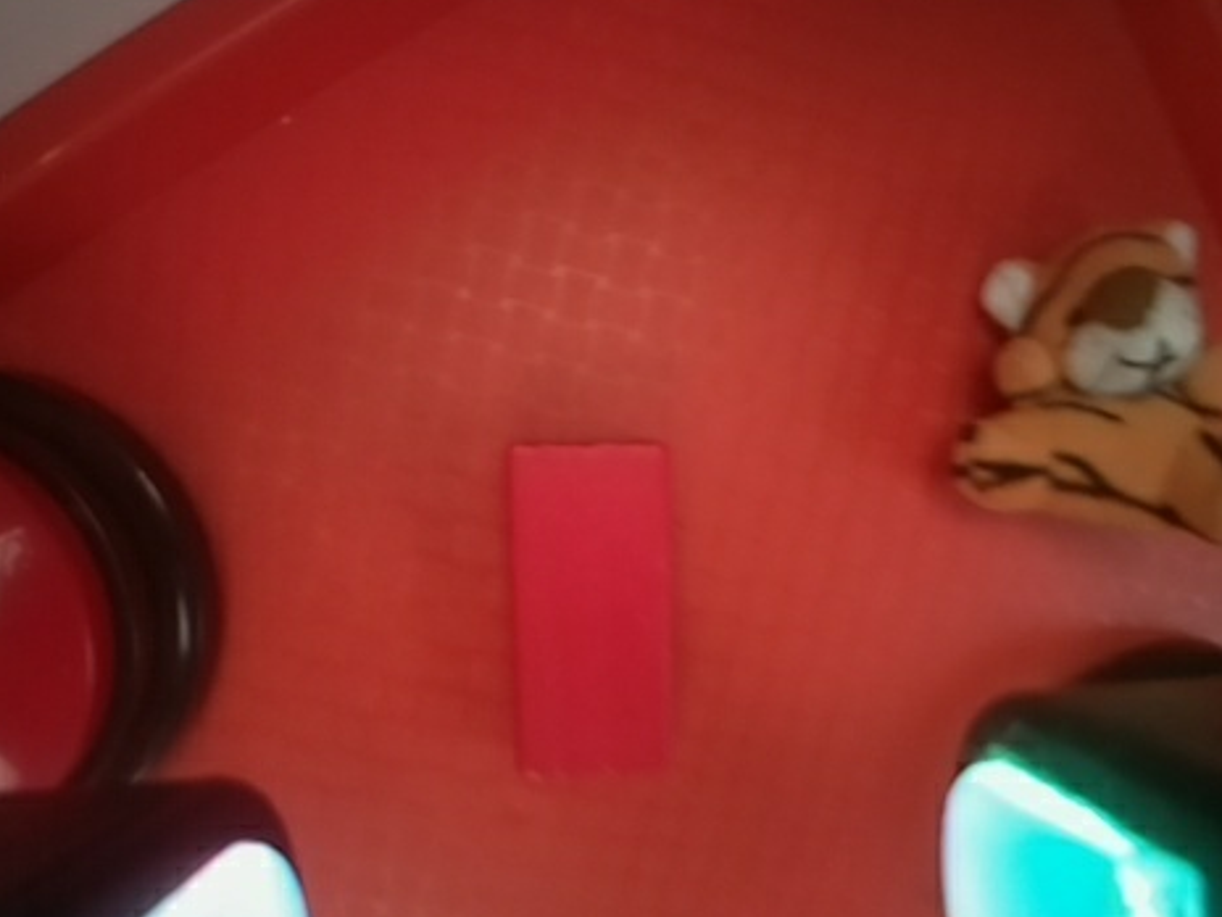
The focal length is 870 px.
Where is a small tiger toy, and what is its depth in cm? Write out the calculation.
Pixel: (1112, 436)
Opposite edges: (1111, 521), (1156, 224)
Apparent span = √((1156 - 1111)² + (521 - 224)²) = 300 px
Actual span ≈ 5.4 cm
Depth = focal length × actual span / apparent span = 870 × 5.4 / 300 = 15.7 cm
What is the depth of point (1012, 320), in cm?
15.9
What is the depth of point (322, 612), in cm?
15.8
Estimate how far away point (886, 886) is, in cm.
18.5
